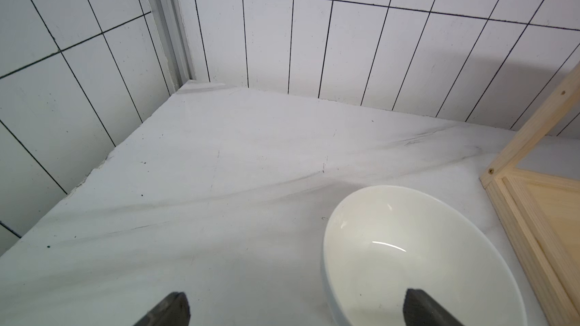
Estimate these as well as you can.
(1) Looking at the image, is the white bowl located at (399,242) situated on the gripper's left or right?
Solution: Confirmed: right.
(2) If the hand keeps moving straight where it points, how far until the fingertips are level with the white bowl located at (399,242)? Measure in millimetres.
Solution: Close to 79 mm.
